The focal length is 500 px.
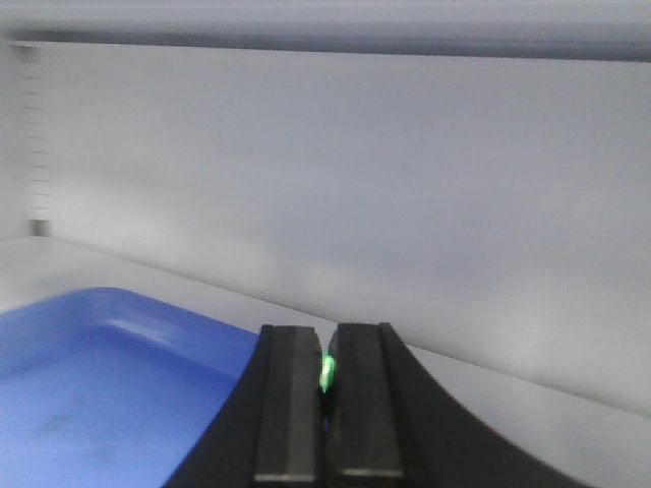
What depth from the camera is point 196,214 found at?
60.2 cm

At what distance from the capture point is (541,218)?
16.82 inches

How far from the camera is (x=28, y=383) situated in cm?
36.4

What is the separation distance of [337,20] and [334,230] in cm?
20.2

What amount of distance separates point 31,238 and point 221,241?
319mm

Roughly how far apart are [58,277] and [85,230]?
128mm

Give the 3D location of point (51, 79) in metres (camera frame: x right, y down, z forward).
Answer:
(-0.366, -0.199, 0.676)

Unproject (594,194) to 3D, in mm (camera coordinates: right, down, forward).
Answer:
(216, -27, 406)

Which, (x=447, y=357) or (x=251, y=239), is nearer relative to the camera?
(x=447, y=357)

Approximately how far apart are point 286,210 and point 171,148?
0.565 ft

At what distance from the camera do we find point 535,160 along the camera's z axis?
422 mm

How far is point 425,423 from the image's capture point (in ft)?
0.254

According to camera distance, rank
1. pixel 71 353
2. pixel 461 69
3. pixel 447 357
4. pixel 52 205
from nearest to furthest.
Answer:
pixel 71 353, pixel 461 69, pixel 447 357, pixel 52 205

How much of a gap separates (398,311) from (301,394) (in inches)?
16.66

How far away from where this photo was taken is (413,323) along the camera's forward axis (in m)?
0.497

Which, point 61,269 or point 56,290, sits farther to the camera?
point 61,269

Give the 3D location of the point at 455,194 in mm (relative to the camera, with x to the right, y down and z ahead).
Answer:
(118, -31, 458)

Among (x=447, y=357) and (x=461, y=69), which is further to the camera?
(x=447, y=357)

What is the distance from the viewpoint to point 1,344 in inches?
15.28

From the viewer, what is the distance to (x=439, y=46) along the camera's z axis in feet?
1.407

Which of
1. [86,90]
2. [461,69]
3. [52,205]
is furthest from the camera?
[52,205]

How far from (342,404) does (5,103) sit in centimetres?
73.8

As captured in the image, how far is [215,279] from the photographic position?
60.6cm
